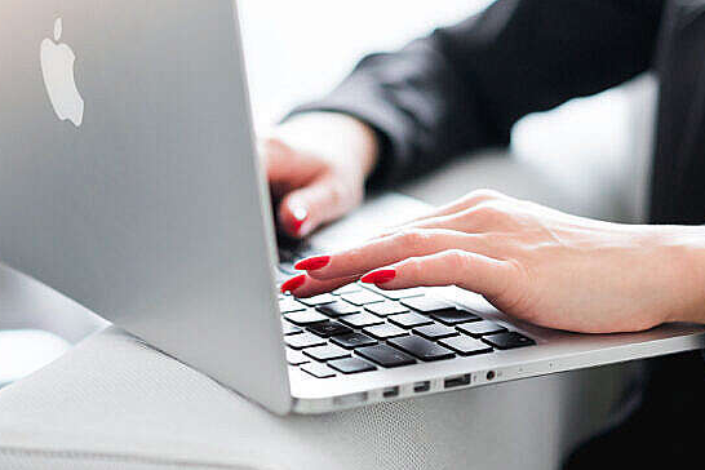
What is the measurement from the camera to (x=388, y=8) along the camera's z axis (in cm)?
216

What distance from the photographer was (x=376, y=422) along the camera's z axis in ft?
2.08

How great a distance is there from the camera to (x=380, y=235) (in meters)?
0.72

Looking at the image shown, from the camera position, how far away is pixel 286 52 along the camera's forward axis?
7.15 ft

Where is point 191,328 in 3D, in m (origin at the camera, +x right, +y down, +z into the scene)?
(-0.08, 0.05, 0.64)

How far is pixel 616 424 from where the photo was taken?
1.05 m

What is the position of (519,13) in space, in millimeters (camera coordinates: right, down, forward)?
(149, -198, 1161)

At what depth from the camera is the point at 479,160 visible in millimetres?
1095

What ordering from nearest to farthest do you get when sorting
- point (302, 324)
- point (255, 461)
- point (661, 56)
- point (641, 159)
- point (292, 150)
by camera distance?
point (255, 461) < point (302, 324) < point (292, 150) < point (661, 56) < point (641, 159)

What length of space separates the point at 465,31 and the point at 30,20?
0.55 metres

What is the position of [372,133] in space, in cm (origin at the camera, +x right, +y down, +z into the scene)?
(2, -8, 100)

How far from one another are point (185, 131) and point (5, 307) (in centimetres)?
192

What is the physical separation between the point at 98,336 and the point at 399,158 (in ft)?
1.11

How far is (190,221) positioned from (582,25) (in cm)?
66

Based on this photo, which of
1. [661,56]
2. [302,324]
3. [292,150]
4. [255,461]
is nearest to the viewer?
[255,461]

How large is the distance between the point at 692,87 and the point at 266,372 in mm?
611

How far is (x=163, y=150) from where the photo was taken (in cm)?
60

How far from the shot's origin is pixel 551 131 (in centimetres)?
122

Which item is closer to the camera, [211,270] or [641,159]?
[211,270]

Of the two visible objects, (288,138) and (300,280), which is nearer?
(300,280)

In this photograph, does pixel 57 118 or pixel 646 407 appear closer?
pixel 57 118

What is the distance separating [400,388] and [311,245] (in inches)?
11.1

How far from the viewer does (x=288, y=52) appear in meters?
2.18
